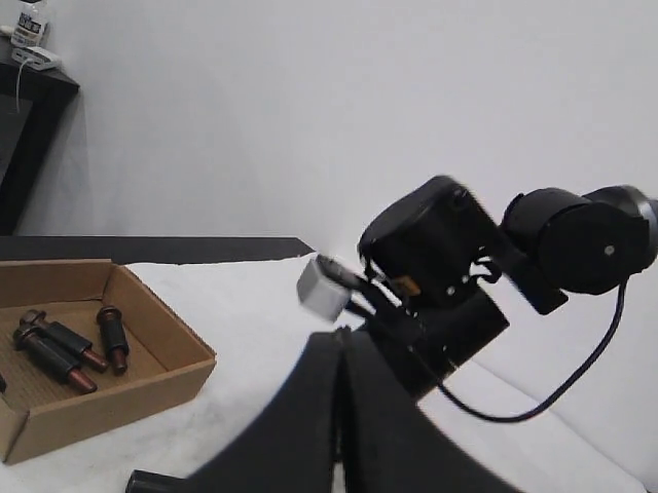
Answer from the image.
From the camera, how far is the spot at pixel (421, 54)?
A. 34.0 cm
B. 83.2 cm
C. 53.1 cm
B
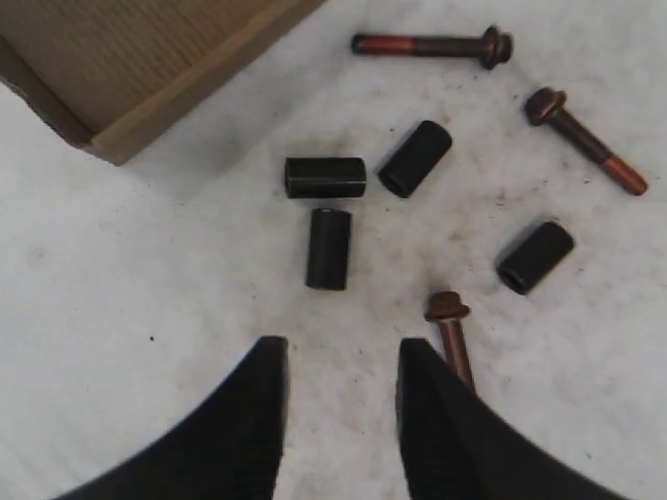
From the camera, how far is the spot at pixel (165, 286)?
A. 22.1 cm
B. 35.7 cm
A
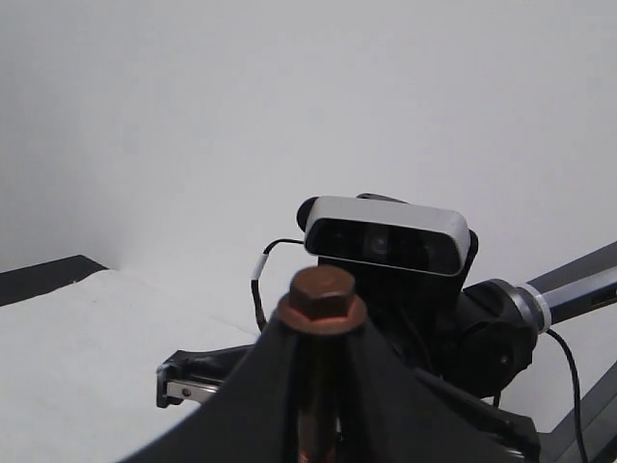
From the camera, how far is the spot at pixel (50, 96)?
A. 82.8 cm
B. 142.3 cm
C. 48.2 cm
A
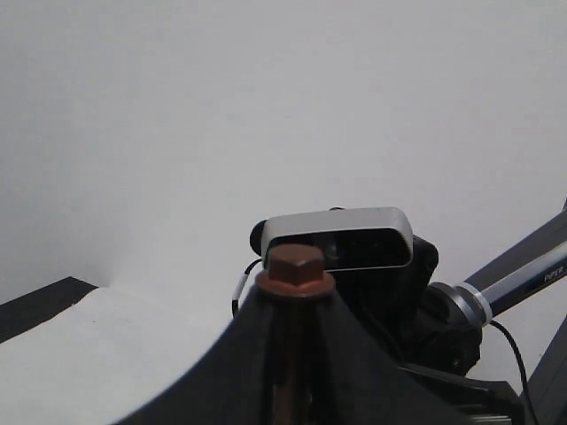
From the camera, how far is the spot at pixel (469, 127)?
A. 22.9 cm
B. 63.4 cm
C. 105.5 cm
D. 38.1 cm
B
